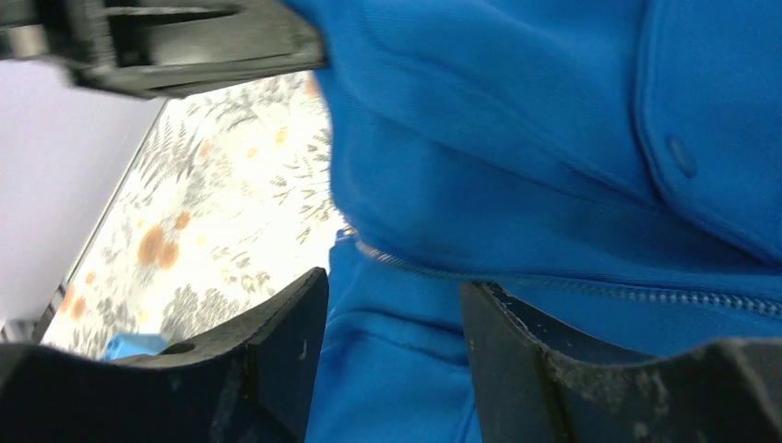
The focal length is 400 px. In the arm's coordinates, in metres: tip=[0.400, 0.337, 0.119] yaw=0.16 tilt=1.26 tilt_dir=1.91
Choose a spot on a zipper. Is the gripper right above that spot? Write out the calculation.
Zipper: pixel (756, 305)
Where the gripper would land: (481, 310)
Offset right in the picture ≈ 0.121 m
Offset up in the picture ≈ -0.009 m
Picture right, in the arm's axes = (cos(yaw), sin(yaw)) = (cos(0.16), sin(0.16)) = (0.987, 0.159)
Picture up, in the arm's axes = (-sin(yaw), cos(yaw)) = (-0.159, 0.987)
Move = offset right × picture right + offset up × picture up = 0.121 × (0.987, 0.159) + (-0.009) × (-0.159, 0.987) = (0.121, 0.010) m
New position = tip + move = (0.400, 0.337) + (0.121, 0.010) = (0.521, 0.347) m
Length of the move = √(0.121² + 0.010²) = 0.121 m
Lined up (within 0.02 m)? 0.121 ≥ 0.02, so no
